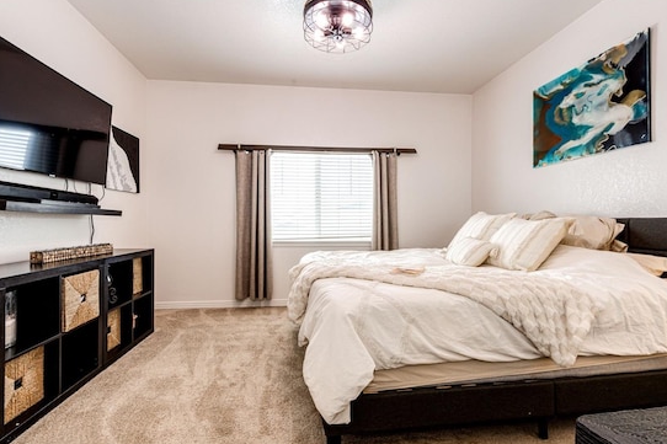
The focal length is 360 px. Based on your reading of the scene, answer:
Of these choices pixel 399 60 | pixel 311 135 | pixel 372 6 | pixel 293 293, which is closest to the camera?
pixel 293 293

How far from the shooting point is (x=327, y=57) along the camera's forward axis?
3.59 metres

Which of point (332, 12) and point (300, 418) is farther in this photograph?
point (332, 12)

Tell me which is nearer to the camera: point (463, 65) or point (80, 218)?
point (80, 218)

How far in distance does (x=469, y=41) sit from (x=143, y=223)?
150 inches

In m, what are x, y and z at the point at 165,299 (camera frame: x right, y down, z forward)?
(-1.94, 0.90, 4.18)

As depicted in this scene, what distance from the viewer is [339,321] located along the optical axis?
1516mm

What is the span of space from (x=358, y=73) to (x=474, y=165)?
1884 mm

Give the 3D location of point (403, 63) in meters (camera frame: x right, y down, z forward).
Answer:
(0.71, -1.63, 3.74)

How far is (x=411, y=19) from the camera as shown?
292cm

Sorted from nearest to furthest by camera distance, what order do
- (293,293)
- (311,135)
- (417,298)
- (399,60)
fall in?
(417,298) < (293,293) < (399,60) < (311,135)

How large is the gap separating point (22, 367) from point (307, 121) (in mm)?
3458

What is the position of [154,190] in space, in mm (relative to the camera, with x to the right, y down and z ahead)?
(-2055, -367, 4163)

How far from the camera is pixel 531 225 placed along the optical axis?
2482 millimetres

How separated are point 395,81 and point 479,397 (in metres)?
3.56

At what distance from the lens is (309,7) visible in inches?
95.5

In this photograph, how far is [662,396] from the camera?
1.76 metres

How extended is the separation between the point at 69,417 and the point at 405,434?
1.72m

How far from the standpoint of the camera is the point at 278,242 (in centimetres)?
435

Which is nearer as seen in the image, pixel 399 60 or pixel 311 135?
pixel 399 60

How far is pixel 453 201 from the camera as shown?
4.67 m

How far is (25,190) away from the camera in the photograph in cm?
210

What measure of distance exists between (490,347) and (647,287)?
93 cm
